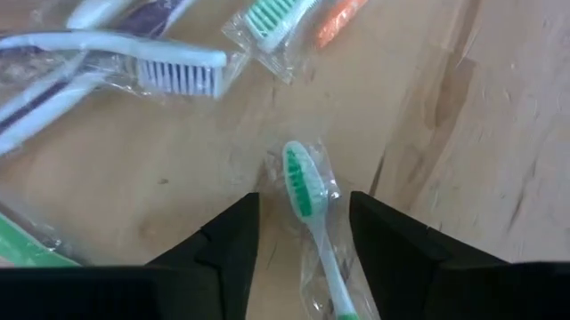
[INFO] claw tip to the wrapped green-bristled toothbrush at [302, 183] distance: 0.010 m
